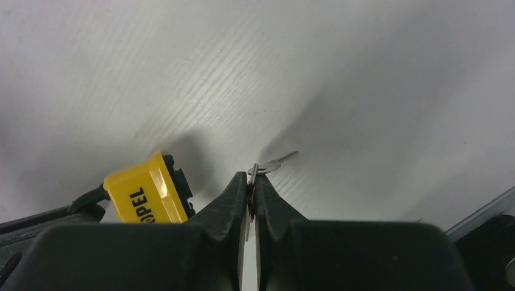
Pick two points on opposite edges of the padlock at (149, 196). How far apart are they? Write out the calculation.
Physical span ≈ 4.1 cm
Edge pixels: (116, 212), (186, 179)
Apparent span = √((186 - 116)² + (212 - 179)²) = 77 px
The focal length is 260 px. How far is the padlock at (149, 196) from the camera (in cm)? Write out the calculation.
Depth = focal length × physical span / apparent span = 260 × 4.1 / 77 = 13.8 cm
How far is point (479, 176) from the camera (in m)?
0.157
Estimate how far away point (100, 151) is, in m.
0.188
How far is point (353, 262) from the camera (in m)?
0.031
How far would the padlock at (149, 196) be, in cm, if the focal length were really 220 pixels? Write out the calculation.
Depth = focal length × physical span / apparent span = 220 × 4.1 / 77 = 11.7 cm
